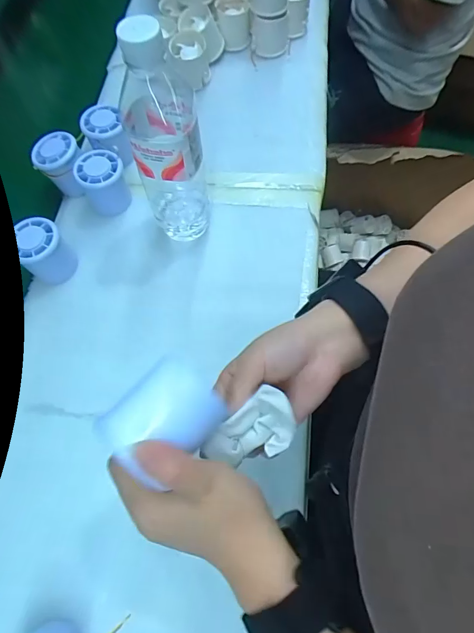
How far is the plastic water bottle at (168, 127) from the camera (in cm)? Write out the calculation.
Edges: (140, 15), (180, 240)
Actual span ~ 22.2 cm
Span in pixels = sqrt((180 - 140)**2 + (240 - 15)**2) = 229 px
Focal length ~ 390 px
Depth = focal length * actual span / span in pixels = 390 * 22.2 / 229 = 37.8 cm
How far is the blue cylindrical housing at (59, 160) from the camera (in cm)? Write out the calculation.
Edges: (65, 131), (65, 195)
Actual span ~ 7.9 cm
Span in pixels = 195 - 131 = 64 px
Depth = focal length * actual span / span in pixels = 390 * 7.9 / 64 = 48.1 cm
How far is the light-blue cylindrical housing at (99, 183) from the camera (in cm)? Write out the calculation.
Edges: (93, 150), (110, 216)
Actual span ~ 8.3 cm
Span in pixels = sqrt((110 - 93)**2 + (216 - 150)**2) = 68 px
Depth = focal length * actual span / span in pixels = 390 * 8.3 / 68 = 47.6 cm
